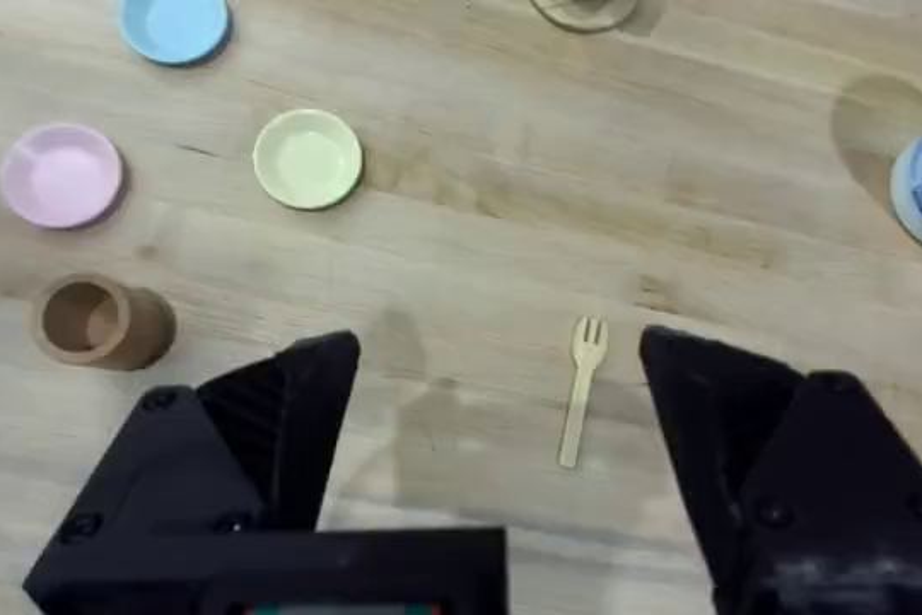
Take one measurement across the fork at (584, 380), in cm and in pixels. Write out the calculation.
True span ≈ 11.5 cm
Endpoints: (574, 469), (592, 316)
Span in the image = √((592 - 574)² + (469 - 316)²) = 154 px
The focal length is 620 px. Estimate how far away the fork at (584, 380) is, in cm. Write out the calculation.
Distance = focal length × true span / span in the image = 620 × 11.5 / 154 = 46.3 cm
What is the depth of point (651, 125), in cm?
52.3
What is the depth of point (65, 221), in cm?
44.0
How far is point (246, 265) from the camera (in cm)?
45.9
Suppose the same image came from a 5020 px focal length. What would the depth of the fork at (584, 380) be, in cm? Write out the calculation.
Distance = focal length × true span / span in the image = 5020 × 11.5 / 154 = 374.9 cm
